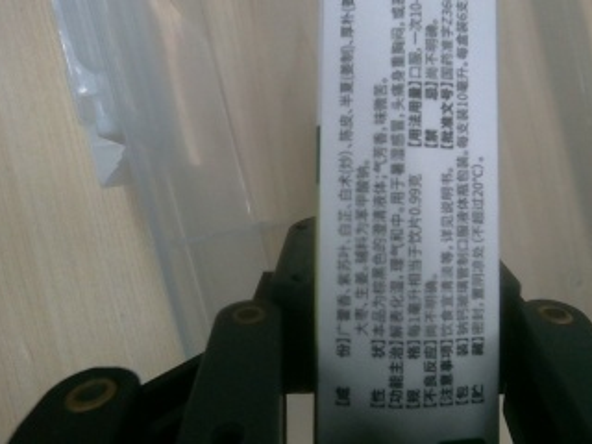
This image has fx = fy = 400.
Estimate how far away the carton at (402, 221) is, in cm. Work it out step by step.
True span ~ 3.1 cm
Edge pixels: (317, 221), (496, 221)
Span in pixels = 496 - 317 = 179 px
Distance = focal length * true span / span in pixels = 400 * 3.1 / 179 = 6.9 cm
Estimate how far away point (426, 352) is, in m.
0.066
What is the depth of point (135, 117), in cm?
19.4
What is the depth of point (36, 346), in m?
0.196
